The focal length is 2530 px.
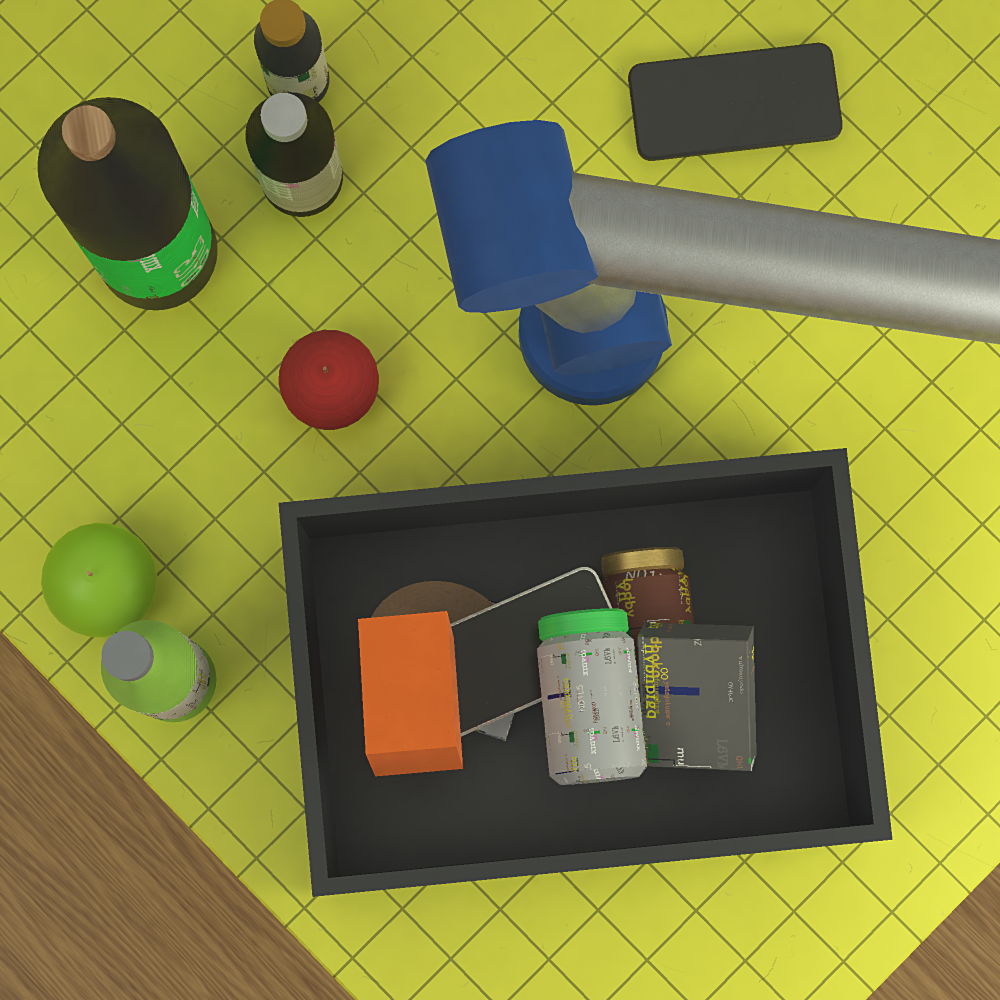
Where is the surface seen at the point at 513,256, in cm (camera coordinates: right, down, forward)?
(0.7, -13.3, 138.4)

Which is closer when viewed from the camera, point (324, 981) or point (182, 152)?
point (182, 152)

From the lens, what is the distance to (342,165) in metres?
1.834

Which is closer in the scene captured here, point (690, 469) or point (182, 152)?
point (690, 469)

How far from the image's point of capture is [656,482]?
168.1 centimetres

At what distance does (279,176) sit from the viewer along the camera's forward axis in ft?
5.645

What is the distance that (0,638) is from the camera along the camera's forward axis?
8.313 ft

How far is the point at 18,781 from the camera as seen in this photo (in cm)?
251.4

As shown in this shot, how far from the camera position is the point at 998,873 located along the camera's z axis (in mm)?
2501

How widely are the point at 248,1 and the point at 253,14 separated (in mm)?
11

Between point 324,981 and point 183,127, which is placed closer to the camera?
point 183,127

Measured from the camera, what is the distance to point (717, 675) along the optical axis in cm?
166.3

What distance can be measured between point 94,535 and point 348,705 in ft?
0.703

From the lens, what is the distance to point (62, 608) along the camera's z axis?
172.8 cm

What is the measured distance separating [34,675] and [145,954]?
299 mm

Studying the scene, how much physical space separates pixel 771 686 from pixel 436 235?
0.403 m

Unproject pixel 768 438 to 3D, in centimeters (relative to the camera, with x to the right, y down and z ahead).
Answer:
(19.2, -4.4, 180.6)
